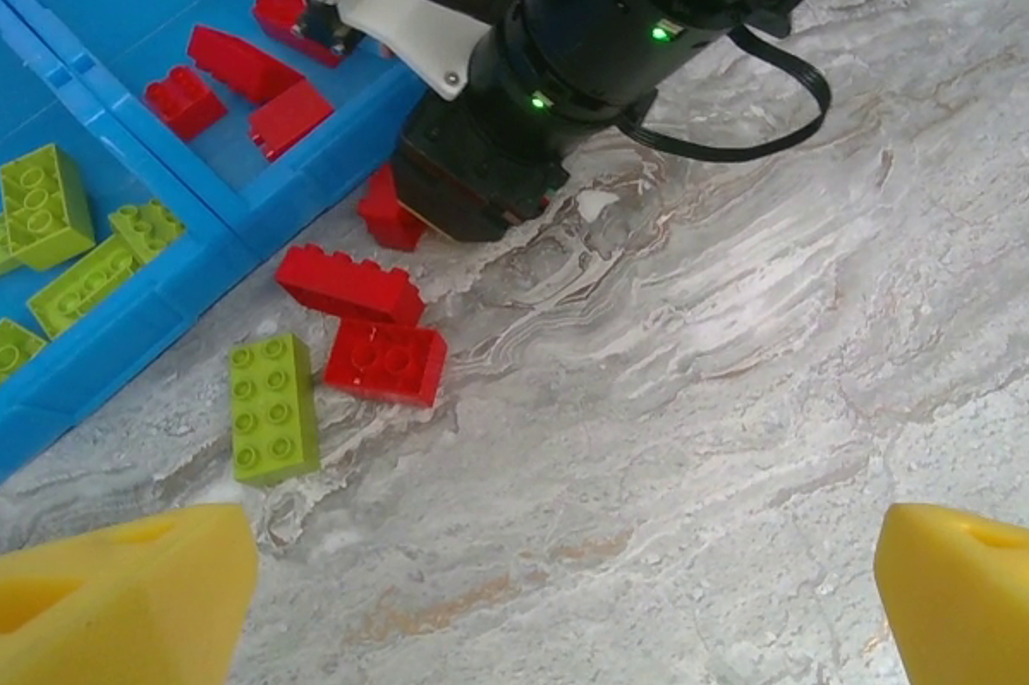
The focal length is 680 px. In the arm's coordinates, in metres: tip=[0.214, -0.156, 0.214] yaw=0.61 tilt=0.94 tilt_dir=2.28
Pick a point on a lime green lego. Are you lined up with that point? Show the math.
Lime green lego: at (275, 438)
Going straight down, the gripper lands at: (627, 607)
Error right in the image ~ -0.148 m
Error up in the image ~ 0.066 m
Image right, in the arm's axes = (cos(yaw), sin(yaw)) = (cos(0.61), sin(0.61)) = (0.820, 0.573)
Image up, in the arm's axes = (-sin(yaw), cos(yaw)) = (-0.573, 0.820)
Move = error right * image right + error up * image up = -0.148 * (0.820, 0.573) + 0.066 * (-0.573, 0.820) = (-0.159, -0.031) m
New position = tip + move = (0.214, -0.156) + (-0.159, -0.031) = (0.055, -0.187) m
Length of the move = sqrt((-0.159)**2 + (-0.031)**2) = 0.162 m
Lined up (within 0.02 m)? 0.162 >= 0.02, so no
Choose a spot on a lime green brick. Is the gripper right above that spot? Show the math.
Lime green brick: at (60, 304)
Going straight down, the gripper lands at: (627, 607)
Error right in the image ~ -0.279 m
Error up in the image ~ 0.137 m
Image right, in the arm's axes = (cos(yaw), sin(yaw)) = (cos(0.61), sin(0.61)) = (0.820, 0.573)
Image up, in the arm's axes = (-sin(yaw), cos(yaw)) = (-0.573, 0.820)
Move = error right * image right + error up * image up = -0.279 * (0.820, 0.573) + 0.137 * (-0.573, 0.820) = (-0.307, -0.048) m
New position = tip + move = (0.214, -0.156) + (-0.307, -0.048) = (-0.093, -0.204) m
Length of the move = sqrt((-0.307)**2 + (-0.048)**2) = 0.311 m
Lined up (within 0.02 m)? 0.311 >= 0.02, so no
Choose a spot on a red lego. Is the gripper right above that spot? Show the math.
Red lego: at (184, 100)
Going straight down, the gripper lands at: (627, 607)
Error right in the image ~ -0.242 m
Error up in the image ~ 0.264 m
Image right, in the arm's axes = (cos(yaw), sin(yaw)) = (cos(0.61), sin(0.61)) = (0.820, 0.573)
Image up, in the arm's axes = (-sin(yaw), cos(yaw)) = (-0.573, 0.820)
Move = error right * image right + error up * image up = -0.242 * (0.820, 0.573) + 0.264 * (-0.573, 0.820) = (-0.350, 0.078) m
New position = tip + move = (0.214, -0.156) + (-0.350, 0.078) = (-0.136, -0.078) m
Length of the move = sqrt((-0.350)**2 + 0.078**2) = 0.359 m
Lined up (within 0.02 m)? 0.359 >= 0.02, so no
